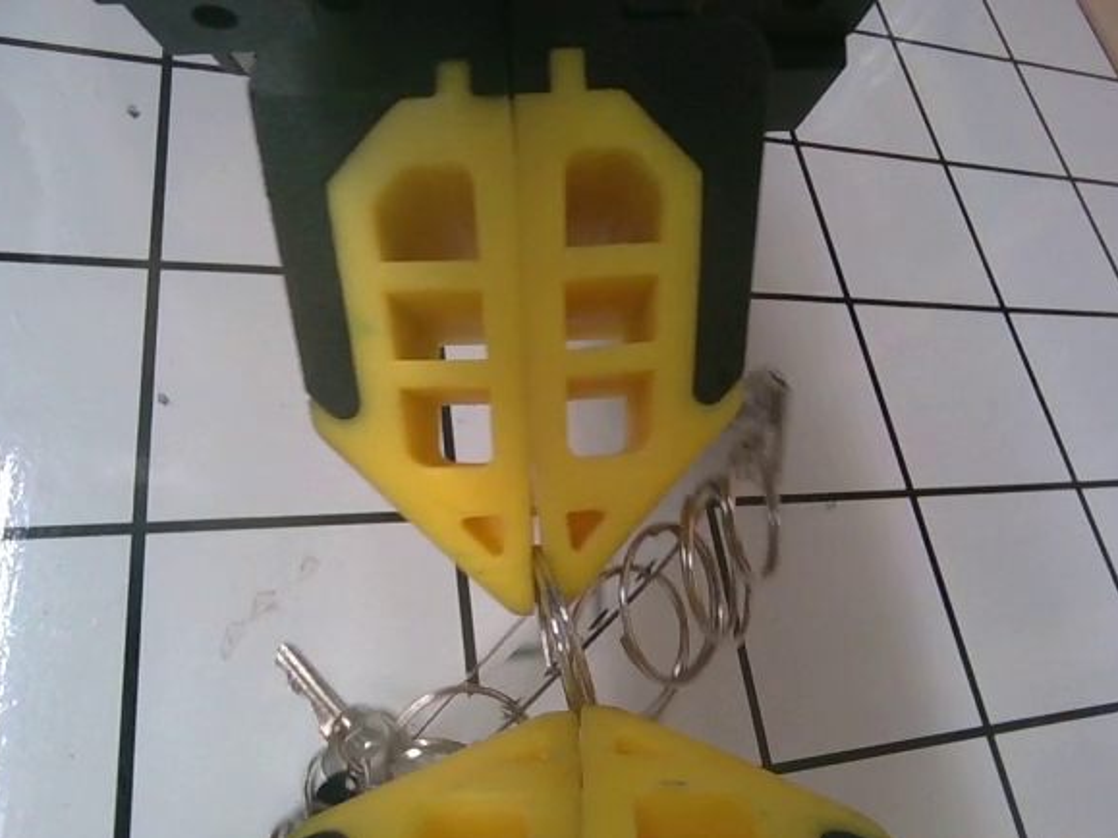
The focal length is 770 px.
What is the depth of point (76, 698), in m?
0.214
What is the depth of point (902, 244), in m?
0.396
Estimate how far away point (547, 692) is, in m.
0.252
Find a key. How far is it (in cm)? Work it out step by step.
Location: (362, 732)
Opposite edges: (294, 647), (389, 768)
Apparent size = sqrt((389 - 294)^2 + (768 - 647)^2) = 154 px
Real size ≈ 4.7 cm
Distance from the camera = focal length * real size / apparent size = 770 * 4.7 / 154 = 23.5 cm
